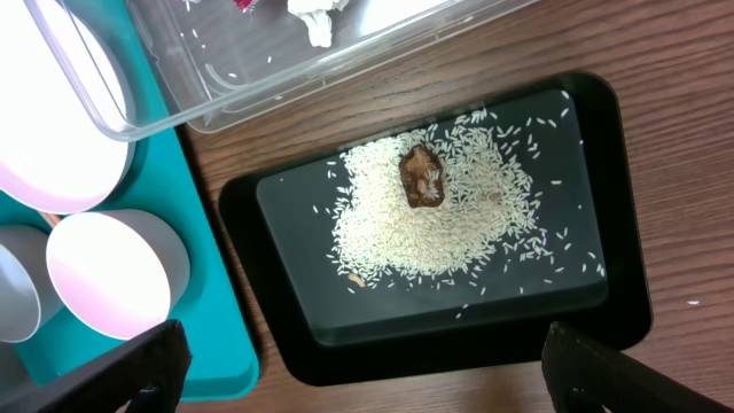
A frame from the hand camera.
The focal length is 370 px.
Q: Measured only along the gripper's pointing direction, how far away from the fingertips is the teal tray at <156, 189>? Answer in a sentence.
A: The approach depth from the fingertips to the teal tray at <156, 189> is about 9.3in.
Q: By how much, and which way, is the teal tray at <156, 189> off to the side of the gripper? Answer in a sentence.
A: The lateral offset of the teal tray at <156, 189> from the gripper fingertips is 7.4in left.
Q: Along the gripper's pointing direction, would the black tray at <381, 333> lie beyond a 10in advance? Yes or no?
A: No
Q: Which way must you shift to be aligned with the black tray at <381, 333>: left or right? Answer in a sentence.
A: Relative to the gripper, the black tray at <381, 333> is on the right.
